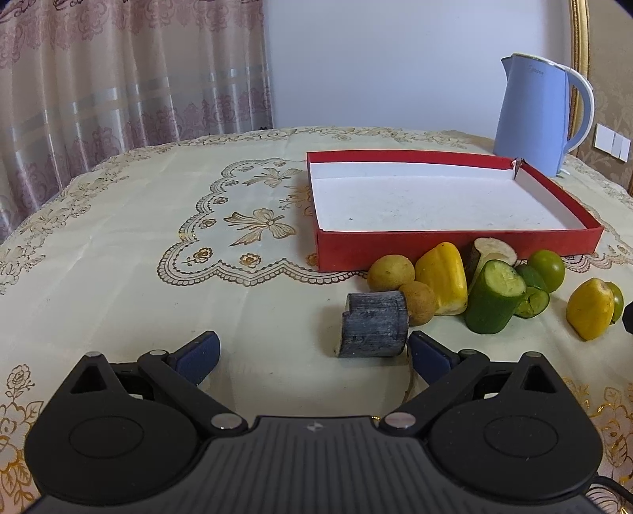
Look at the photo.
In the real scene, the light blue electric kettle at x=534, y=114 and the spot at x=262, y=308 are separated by 55.8 centimetres, point to point.
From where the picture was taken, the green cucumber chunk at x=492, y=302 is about 14.9 centimetres away.
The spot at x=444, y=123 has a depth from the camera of 105.5 centimetres.
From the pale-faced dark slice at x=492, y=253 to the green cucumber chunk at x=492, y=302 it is 4.4 centimetres.
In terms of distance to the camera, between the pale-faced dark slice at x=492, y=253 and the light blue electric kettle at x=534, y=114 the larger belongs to the light blue electric kettle.
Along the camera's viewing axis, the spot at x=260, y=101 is 119.8 centimetres out.
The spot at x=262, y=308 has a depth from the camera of 18.7 centimetres.
